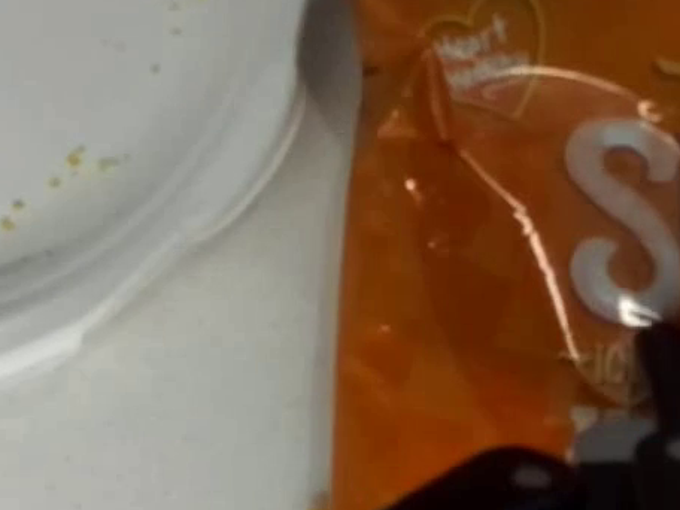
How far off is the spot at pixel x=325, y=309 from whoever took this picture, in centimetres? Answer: Looks like 19.1 centimetres.
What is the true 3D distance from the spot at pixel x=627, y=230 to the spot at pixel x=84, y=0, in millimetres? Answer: 100 millimetres or so.
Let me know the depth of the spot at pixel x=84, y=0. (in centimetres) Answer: I'd say 19.4 centimetres.
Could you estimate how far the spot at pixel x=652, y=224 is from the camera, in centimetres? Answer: 15.6 centimetres from the camera.
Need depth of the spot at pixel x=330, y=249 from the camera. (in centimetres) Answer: That's 19.2 centimetres.
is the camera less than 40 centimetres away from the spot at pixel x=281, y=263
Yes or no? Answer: yes
